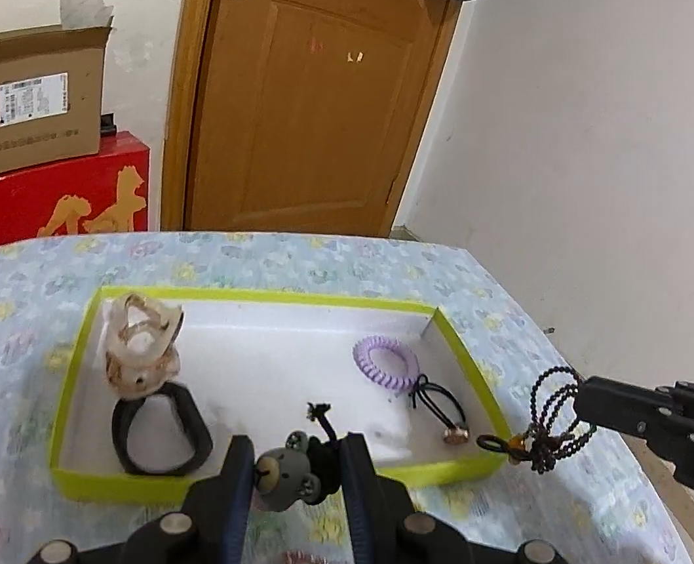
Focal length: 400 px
Of the wooden door at pixel 308,76 and the bead at pixel 546,449, the lower depth value goes to the bead.
From where the picture was taken, the surface at 308,370 is about 0.29 m away.
Looking through the camera, the surface at 136,472 is about 0.17 m away.
The estimated depth of the yellow-green tray at pixel 148,488 from the camera is 0.16 m.
Measured from the camera, the surface at 289,99 is 0.98 m away.
The estimated depth of the surface at 519,223 from the camera is 1.25 m.
